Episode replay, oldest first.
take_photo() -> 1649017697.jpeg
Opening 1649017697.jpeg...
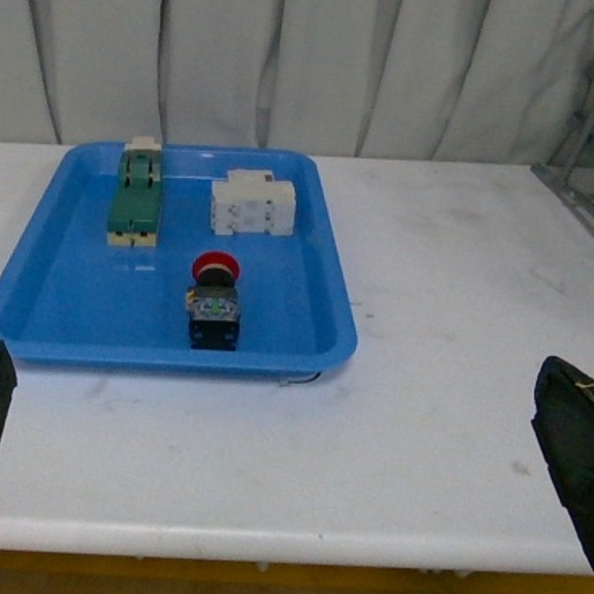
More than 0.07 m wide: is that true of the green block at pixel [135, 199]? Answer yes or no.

no

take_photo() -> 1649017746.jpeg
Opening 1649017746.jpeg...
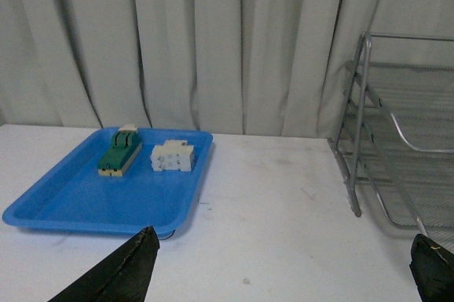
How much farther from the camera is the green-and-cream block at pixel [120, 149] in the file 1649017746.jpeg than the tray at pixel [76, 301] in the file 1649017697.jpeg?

0.116 m

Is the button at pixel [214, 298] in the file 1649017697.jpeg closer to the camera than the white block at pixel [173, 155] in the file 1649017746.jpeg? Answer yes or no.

yes

